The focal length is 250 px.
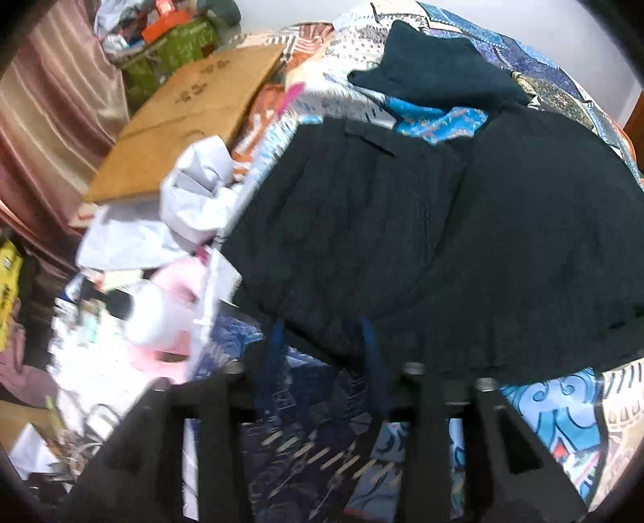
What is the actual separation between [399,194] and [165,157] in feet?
1.097

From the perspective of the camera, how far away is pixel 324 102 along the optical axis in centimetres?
21.8

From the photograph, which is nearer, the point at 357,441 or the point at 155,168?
the point at 357,441

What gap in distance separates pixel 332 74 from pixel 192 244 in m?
0.314

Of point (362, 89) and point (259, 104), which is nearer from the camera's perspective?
point (362, 89)

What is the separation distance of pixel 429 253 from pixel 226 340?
0.146 meters

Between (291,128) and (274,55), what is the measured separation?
1.309 ft

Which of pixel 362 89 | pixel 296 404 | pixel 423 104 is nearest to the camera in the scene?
pixel 296 404

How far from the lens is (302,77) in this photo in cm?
27.9

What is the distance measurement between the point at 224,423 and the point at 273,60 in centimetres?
59.7

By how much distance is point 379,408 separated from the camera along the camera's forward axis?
6.4 centimetres

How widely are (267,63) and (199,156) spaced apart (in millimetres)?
325

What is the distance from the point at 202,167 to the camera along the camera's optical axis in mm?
255

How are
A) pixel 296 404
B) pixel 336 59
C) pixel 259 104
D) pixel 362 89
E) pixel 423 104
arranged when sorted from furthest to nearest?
pixel 259 104
pixel 336 59
pixel 423 104
pixel 362 89
pixel 296 404

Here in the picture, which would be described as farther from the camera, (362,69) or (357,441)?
(362,69)

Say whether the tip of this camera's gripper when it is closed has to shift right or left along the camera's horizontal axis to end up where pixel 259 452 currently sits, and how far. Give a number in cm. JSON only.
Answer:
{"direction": "left", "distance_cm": 3.8}

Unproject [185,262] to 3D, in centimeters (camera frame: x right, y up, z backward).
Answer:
(-17.7, -0.4, -28.7)

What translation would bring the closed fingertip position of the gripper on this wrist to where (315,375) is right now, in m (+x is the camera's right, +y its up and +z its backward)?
(-0.004, -0.034, -0.005)

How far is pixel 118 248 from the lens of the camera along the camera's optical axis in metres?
0.338

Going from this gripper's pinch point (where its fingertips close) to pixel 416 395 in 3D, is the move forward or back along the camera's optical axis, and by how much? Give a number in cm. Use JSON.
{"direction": "back", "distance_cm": 6.5}

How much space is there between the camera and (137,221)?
1.147 feet

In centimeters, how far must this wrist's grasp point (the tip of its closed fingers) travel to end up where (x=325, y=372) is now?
3.3

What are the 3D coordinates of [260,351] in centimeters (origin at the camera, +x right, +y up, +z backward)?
(-2.4, -3.5, -8.9)

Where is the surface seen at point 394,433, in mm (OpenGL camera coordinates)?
(37, -89, -101)

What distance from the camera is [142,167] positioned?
29.5 cm

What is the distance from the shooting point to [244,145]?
0.336m

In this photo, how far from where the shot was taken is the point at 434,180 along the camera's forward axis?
16.6cm
